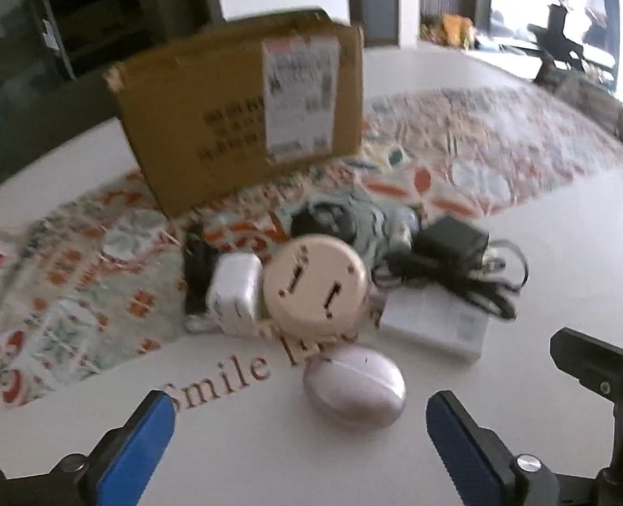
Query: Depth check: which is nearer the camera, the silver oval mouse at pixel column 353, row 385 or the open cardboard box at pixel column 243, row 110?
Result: the silver oval mouse
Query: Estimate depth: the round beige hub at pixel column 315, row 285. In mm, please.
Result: 216 mm
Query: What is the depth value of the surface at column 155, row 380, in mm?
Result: 213 mm
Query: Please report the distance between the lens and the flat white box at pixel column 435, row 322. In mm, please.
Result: 214 mm
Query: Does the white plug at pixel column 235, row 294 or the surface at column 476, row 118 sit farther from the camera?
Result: the surface at column 476, row 118
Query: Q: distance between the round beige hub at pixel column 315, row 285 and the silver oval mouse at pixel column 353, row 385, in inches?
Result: 2.7 in
